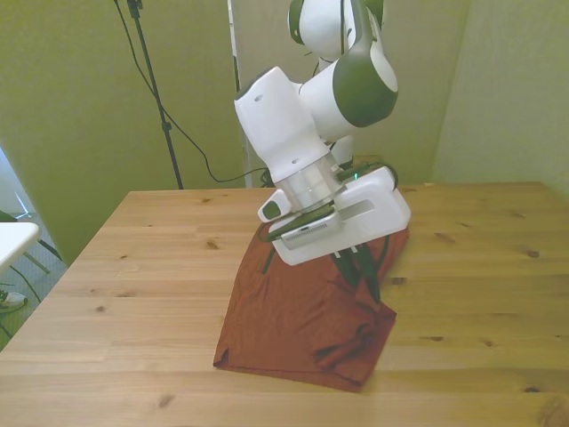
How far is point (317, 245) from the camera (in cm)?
49.5
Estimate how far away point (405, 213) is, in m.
0.427
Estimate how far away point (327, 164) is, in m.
0.443
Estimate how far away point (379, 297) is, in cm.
49.9
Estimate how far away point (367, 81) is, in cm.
42.3
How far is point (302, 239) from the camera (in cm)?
50.3
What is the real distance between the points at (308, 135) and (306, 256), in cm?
17.7
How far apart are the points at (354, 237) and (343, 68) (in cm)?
21.4
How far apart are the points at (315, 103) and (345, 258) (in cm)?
21.5
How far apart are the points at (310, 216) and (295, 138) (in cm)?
10.5
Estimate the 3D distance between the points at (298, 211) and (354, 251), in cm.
9.7
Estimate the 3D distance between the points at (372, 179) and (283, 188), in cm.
11.1
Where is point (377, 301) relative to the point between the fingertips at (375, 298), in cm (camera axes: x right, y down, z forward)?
-0.1, 0.1, -1.3
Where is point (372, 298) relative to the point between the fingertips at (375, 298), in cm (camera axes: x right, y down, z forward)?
-0.7, -0.3, -1.2
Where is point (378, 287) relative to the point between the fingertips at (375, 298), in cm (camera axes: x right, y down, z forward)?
0.2, -1.7, -0.8
